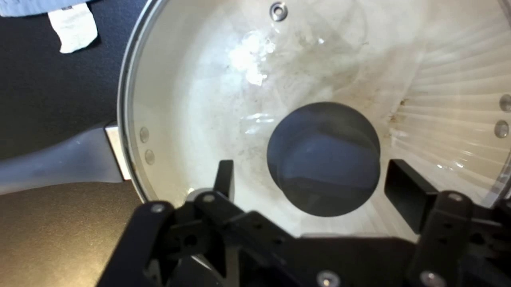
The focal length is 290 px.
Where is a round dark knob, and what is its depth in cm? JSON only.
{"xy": [325, 153], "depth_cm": 14.7}
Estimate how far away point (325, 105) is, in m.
0.162
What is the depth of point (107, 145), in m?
0.219
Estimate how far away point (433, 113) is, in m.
0.243
